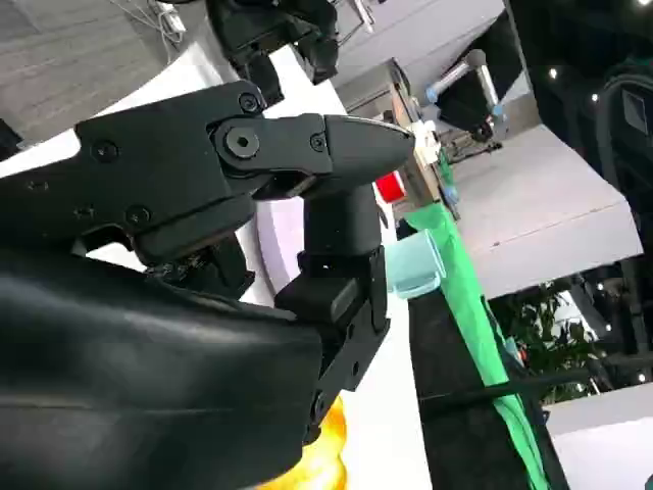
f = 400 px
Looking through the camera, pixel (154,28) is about 1531 mm away.
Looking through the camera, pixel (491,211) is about 2607 mm away.
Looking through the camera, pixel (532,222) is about 2396 mm away.
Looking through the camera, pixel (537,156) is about 2787 mm away.
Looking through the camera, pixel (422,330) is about 918 mm away.
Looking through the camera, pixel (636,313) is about 4328 mm away.
